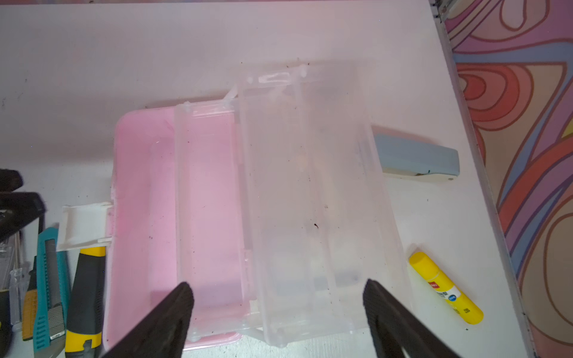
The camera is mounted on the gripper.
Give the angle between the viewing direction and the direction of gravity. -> around 15 deg
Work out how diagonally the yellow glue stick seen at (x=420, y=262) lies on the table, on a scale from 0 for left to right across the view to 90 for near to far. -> around 47 deg
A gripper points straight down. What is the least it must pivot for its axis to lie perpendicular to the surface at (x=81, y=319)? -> around 3 deg
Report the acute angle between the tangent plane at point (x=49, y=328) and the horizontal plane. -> around 22 deg
